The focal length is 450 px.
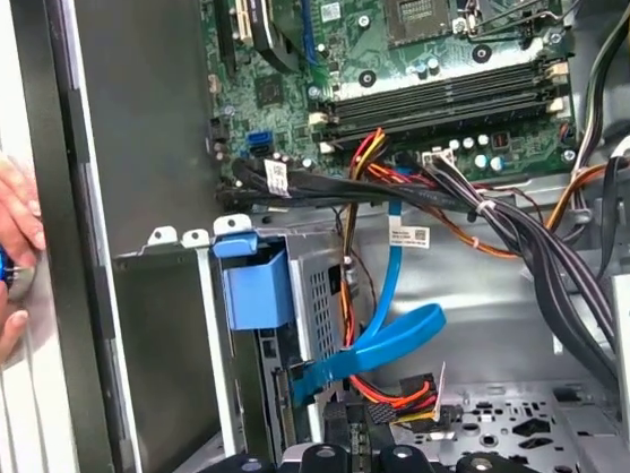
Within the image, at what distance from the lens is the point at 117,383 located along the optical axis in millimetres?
196

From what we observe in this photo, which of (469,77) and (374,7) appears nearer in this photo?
(469,77)

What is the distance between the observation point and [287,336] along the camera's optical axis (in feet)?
0.63

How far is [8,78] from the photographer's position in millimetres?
425

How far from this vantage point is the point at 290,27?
28.3cm

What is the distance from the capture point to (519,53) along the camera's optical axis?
11.03 inches

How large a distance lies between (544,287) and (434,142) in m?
0.13

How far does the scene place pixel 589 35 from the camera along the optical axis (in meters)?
0.28

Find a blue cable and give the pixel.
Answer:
[387, 336]

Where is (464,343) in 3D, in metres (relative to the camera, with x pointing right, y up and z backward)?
(0.106, -0.076, -0.313)

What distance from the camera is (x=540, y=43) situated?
27.6 centimetres

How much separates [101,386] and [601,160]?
0.986 ft

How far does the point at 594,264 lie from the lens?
0.22m

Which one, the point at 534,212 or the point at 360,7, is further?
the point at 360,7

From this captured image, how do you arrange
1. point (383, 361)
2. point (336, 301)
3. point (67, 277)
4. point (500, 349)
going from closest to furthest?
1. point (67, 277)
2. point (383, 361)
3. point (336, 301)
4. point (500, 349)

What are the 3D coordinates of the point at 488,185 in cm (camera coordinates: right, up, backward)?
(11.2, 3.3, -28.8)

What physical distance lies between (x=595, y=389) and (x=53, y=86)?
1.142 ft

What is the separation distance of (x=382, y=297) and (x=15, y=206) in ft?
1.10
